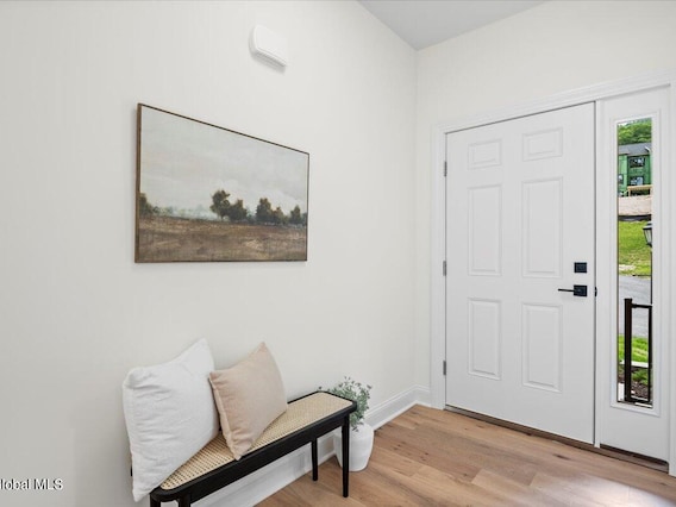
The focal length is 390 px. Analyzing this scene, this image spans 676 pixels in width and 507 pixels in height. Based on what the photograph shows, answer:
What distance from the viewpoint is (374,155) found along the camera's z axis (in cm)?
281

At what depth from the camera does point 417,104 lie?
3316 millimetres

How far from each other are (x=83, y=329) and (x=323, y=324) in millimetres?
1309

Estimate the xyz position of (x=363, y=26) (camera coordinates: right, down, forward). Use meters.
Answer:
(0.17, -1.56, 2.71)

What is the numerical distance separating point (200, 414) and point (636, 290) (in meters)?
2.55

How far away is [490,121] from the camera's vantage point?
2.93 m

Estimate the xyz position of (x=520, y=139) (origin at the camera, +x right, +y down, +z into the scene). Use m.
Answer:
(1.29, -0.80, 2.82)

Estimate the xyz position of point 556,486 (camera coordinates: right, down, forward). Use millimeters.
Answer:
(1152, 1231, 2111)

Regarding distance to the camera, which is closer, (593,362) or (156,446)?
(156,446)

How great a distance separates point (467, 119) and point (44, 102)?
2690 millimetres

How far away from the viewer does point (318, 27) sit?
2.34m

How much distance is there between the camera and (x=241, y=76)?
189 cm

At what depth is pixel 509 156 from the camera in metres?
2.86

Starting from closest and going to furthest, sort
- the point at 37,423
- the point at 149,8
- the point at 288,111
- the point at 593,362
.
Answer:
the point at 37,423
the point at 149,8
the point at 288,111
the point at 593,362

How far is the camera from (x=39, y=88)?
1.25m

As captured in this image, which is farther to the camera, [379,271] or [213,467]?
[379,271]

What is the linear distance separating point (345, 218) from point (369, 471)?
4.92 feet

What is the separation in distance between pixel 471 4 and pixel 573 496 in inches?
119

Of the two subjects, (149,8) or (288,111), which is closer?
(149,8)

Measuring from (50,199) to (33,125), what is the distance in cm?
24

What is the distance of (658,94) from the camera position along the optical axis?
7.70ft

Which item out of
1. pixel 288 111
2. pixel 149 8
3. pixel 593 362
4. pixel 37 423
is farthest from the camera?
pixel 593 362

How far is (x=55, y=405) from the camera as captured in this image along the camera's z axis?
1.28m
